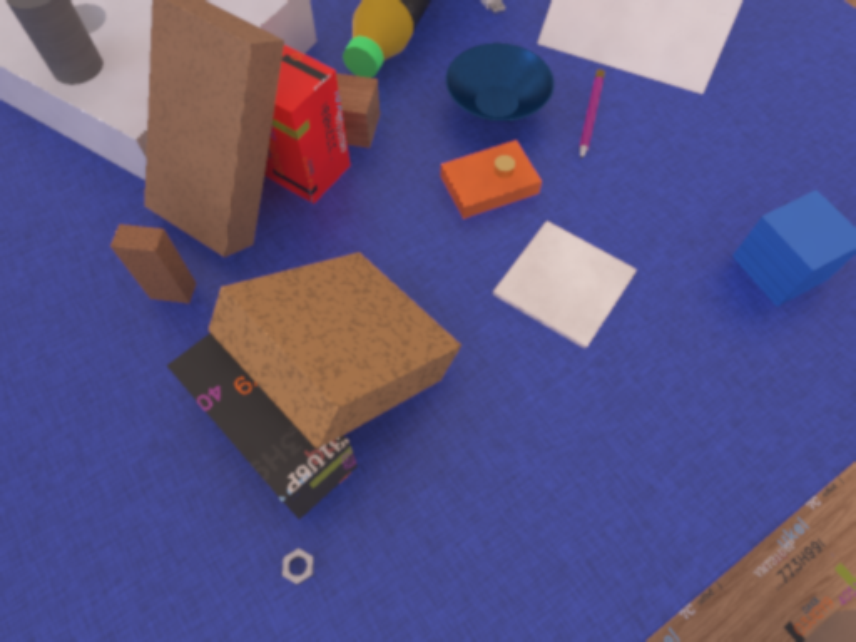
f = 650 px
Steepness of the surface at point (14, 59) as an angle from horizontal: 0 deg
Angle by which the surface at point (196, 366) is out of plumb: 90 deg
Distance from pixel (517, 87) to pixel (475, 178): 11.0cm
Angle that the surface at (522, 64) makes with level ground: 43 deg
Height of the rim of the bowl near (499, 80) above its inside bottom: 2.2cm
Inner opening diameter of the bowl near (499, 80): 8.4cm
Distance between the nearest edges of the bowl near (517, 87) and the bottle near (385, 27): 4.6cm
